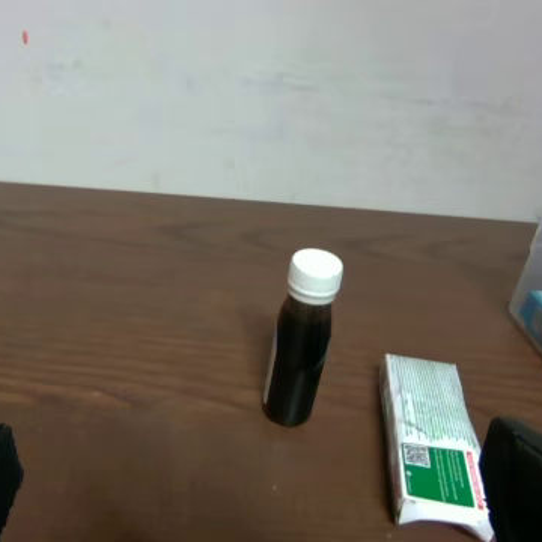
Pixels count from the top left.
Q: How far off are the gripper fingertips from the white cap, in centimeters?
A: About 18.5 centimeters.
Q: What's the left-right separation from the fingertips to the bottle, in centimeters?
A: Right 3.7 centimeters.
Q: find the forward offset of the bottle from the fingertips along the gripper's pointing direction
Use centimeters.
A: About 16.7 centimeters.
